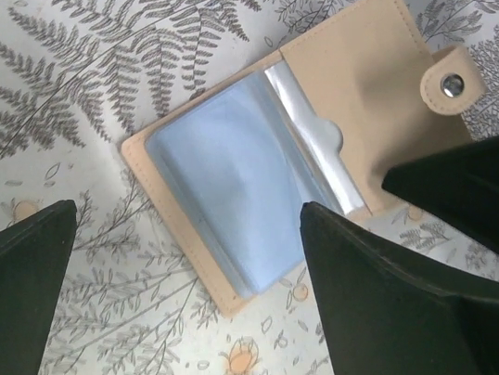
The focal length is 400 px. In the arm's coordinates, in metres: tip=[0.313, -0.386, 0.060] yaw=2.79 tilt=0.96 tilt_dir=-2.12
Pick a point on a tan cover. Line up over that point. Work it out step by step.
Tan cover: at (368, 71)
Spot straight below the gripper: (161, 202)
Error right in the picture ≈ 0.094 m
Error up in the picture ≈ 0.064 m
Picture right, in the arm's axes = (cos(yaw), sin(yaw)) = (cos(2.79), sin(2.79)) = (-0.939, 0.344)
Picture up, in the arm's axes = (-sin(yaw), cos(yaw)) = (-0.344, -0.939)
Move = error right · picture right + error up · picture up = 0.094 · (-0.939, 0.344) + 0.064 · (-0.344, -0.939) = (-0.110, -0.028) m
Target = tip + move = (0.313, -0.386) + (-0.110, -0.028) = (0.203, -0.414) m
Distance to move = √((-0.110)² + (-0.028)²) = 0.114 m
Lined up to begin with (within 0.02 m)? 0.114 ≥ 0.02, so no
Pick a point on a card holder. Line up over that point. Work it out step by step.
Card holder: at (385, 89)
Spot straight below the gripper: (161, 202)
Error right in the picture ≈ 0.102 m
Error up in the picture ≈ 0.056 m
Picture right, in the arm's axes = (cos(yaw), sin(yaw)) = (cos(2.79), sin(2.79)) = (-0.939, 0.344)
Picture up, in the arm's axes = (-sin(yaw), cos(yaw)) = (-0.344, -0.939)
Move = error right · picture right + error up · picture up = 0.102 · (-0.939, 0.344) + 0.056 · (-0.344, -0.939) = (-0.115, -0.017) m
Target = tip + move = (0.313, -0.386) + (-0.115, -0.017) = (0.198, -0.403) m
Distance to move = √((-0.115)² + (-0.017)²) = 0.116 m
Lined up to begin with (within 0.02 m)? 0.116 ≥ 0.02, so no
